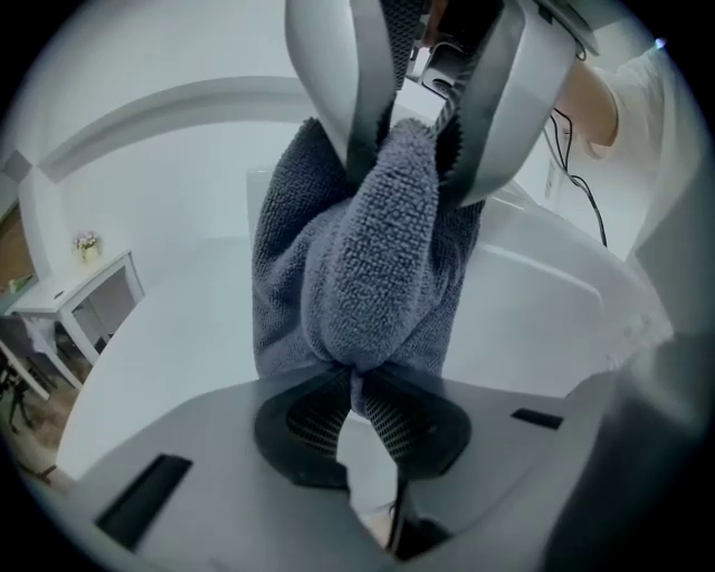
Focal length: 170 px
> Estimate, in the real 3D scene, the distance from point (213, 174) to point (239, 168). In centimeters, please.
About 13.7 cm
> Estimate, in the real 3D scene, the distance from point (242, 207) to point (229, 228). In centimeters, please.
About 14.0 cm
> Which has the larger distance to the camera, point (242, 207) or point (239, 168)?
Point (242, 207)
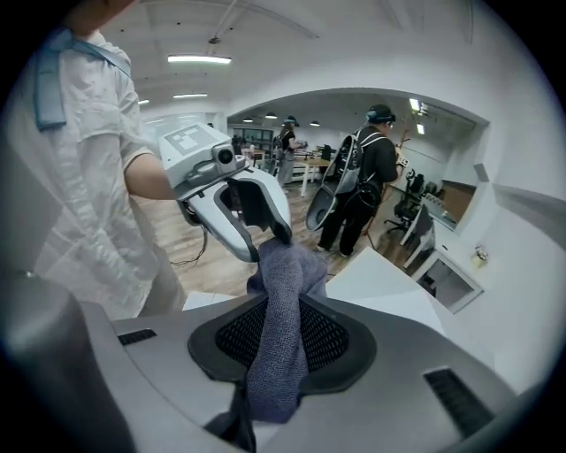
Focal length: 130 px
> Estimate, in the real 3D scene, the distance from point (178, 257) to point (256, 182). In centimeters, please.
About 174.6 cm
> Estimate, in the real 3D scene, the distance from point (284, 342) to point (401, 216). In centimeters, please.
About 286.8 cm
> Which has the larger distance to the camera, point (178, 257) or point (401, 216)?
Point (401, 216)
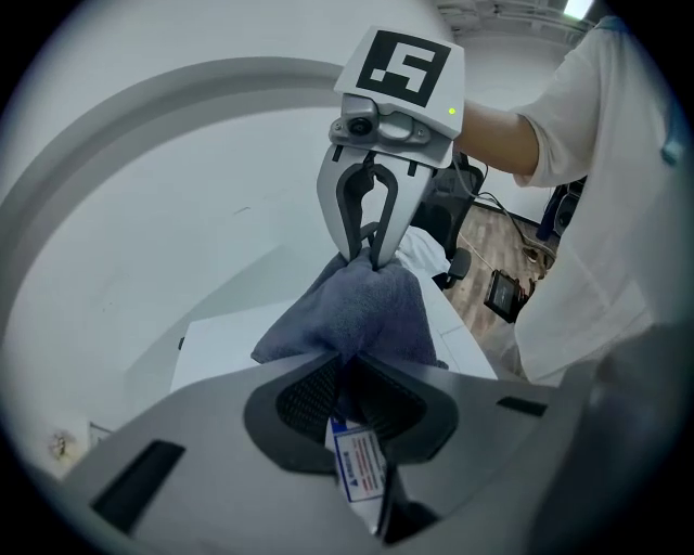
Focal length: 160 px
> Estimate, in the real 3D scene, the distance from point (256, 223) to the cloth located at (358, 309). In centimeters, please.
About 70.7 cm
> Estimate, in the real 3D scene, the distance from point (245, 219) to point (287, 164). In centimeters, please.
About 30.4 cm
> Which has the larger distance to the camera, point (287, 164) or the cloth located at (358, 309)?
Point (287, 164)
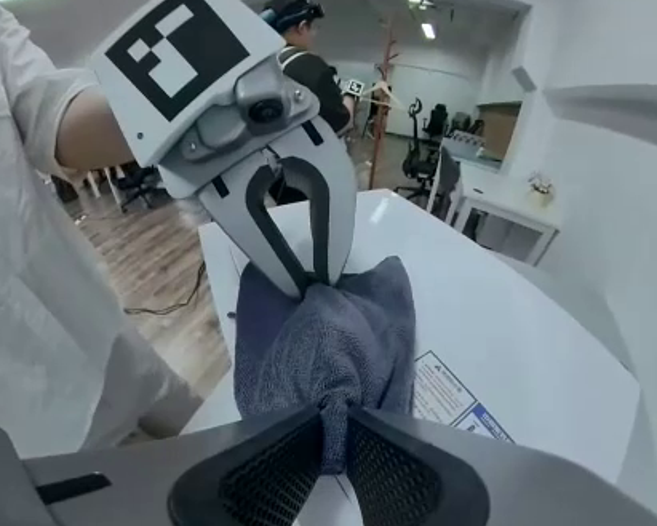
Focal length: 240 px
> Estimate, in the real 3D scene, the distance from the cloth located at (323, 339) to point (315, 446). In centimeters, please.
About 5.3 cm
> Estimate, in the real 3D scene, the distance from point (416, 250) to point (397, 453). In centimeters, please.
About 23.7 cm
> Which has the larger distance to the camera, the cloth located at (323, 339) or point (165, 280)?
Point (165, 280)
